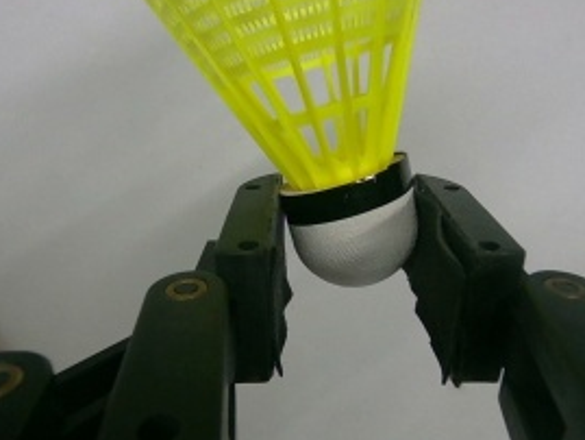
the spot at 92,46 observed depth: 19.3 centimetres
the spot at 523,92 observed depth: 19.5 centimetres
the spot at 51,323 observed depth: 18.4 centimetres
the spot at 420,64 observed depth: 19.5 centimetres
